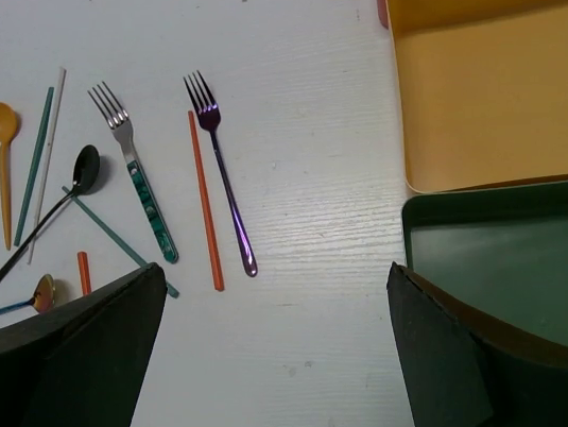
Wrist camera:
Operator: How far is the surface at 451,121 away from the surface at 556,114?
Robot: 8.2 cm
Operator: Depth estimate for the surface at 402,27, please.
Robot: 38.6 cm
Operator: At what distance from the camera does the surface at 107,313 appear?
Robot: 10.4 cm
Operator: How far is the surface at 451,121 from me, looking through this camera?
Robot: 35.9 cm
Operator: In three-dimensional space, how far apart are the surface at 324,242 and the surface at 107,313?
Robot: 27.2 cm
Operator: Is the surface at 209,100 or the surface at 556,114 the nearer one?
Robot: the surface at 556,114
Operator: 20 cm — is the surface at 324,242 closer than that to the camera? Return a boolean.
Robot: false
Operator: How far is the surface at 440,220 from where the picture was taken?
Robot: 33.9 cm
